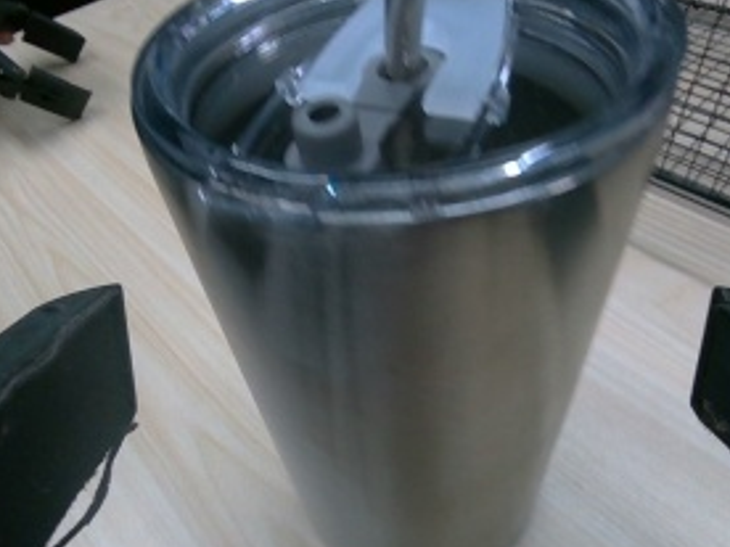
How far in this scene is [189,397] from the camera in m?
0.240

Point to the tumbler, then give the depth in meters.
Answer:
(395, 318), 0.092 meters

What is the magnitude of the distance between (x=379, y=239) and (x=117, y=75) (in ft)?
1.418

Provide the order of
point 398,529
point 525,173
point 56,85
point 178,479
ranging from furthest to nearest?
point 56,85 → point 178,479 → point 398,529 → point 525,173

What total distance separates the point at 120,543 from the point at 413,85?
0.190 meters

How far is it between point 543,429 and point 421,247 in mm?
81

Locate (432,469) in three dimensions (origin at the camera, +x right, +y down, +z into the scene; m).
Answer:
(0.015, 0.044, 0.130)

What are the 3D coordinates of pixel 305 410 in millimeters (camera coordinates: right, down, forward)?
(-12, 29, 121)

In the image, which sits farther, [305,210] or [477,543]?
[477,543]

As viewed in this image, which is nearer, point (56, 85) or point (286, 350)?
point (286, 350)

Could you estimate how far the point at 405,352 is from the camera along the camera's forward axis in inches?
3.89

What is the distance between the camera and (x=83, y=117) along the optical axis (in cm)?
39.8

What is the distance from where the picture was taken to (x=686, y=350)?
0.237 meters

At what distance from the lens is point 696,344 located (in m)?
0.238

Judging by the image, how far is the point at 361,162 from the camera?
0.091 m

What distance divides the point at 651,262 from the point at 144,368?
0.237 metres

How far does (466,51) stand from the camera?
0.102 metres

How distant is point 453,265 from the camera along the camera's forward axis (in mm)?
84
